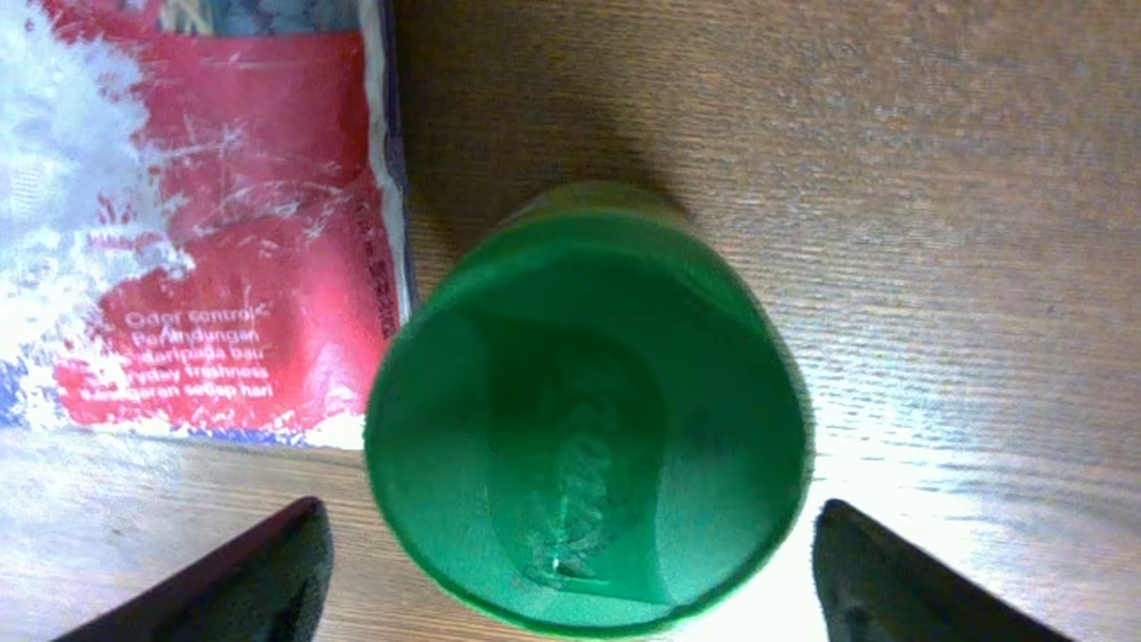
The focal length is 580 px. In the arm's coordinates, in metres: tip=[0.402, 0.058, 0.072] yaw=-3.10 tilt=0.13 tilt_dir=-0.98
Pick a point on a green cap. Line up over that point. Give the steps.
Green cap: pixel (589, 453)
Spot straight below the gripper: (564, 531)
Error right in the image ≈ 0.004 m
Error up in the image ≈ 0.021 m
Image right, in the arm's axes = (cos(yaw), sin(yaw)) = (cos(-3.10), sin(-3.10)) = (-0.999, -0.042)
Image up, in the arm's axes = (-sin(yaw), cos(yaw)) = (0.042, -0.999)
Move = error right × image right + error up × image up = 0.004 × (-0.999, -0.042) + 0.021 × (0.042, -0.999) = (-0.003, -0.021) m
New position = tip + move = (0.402, 0.058) + (-0.003, -0.021) = (0.399, 0.037) m
Length of the move = √((-0.003)² + (-0.021)²) = 0.021 m
Already lined up (within 0.02 m)? 0.021 ≥ 0.02, so no
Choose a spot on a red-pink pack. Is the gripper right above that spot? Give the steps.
Red-pink pack: pixel (197, 213)
Spot straight below the gripper: (564, 531)
Error right in the image ≈ -0.066 m
Error up in the image ≈ 0.049 m
Image right, in the arm's axes = (cos(yaw), sin(yaw)) = (cos(-3.10), sin(-3.10)) = (-0.999, -0.042)
Image up, in the arm's axes = (-sin(yaw), cos(yaw)) = (0.042, -0.999)
Move = error right × image right + error up × image up = -0.066 × (-0.999, -0.042) + 0.049 × (0.042, -0.999) = (0.068, -0.046) m
New position = tip + move = (0.402, 0.058) + (0.068, -0.046) = (0.470, 0.012) m
Length of the move = √(0.068² + (-0.046)²) = 0.082 m
Lined up (within 0.02 m)? 0.082 ≥ 0.02, so no
